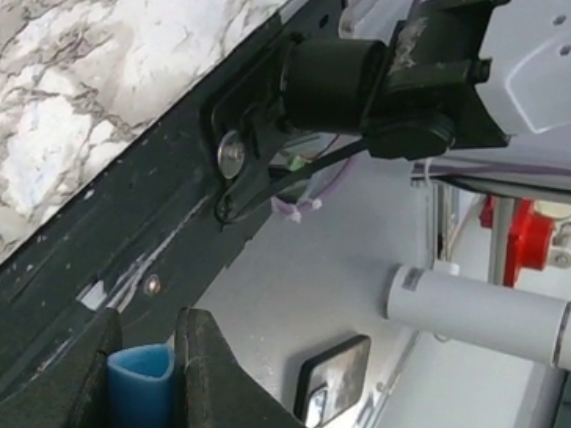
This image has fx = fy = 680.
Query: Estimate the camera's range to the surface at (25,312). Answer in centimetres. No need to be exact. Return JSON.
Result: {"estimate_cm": 30}
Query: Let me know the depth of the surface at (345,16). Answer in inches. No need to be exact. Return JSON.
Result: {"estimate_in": 21}
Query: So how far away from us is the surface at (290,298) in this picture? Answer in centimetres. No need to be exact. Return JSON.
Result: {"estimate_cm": 56}
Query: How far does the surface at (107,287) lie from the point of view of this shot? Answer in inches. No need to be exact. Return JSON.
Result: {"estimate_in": 14}
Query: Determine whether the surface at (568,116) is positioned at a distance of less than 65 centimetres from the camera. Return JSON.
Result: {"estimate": true}
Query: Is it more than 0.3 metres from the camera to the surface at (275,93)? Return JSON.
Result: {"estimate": true}
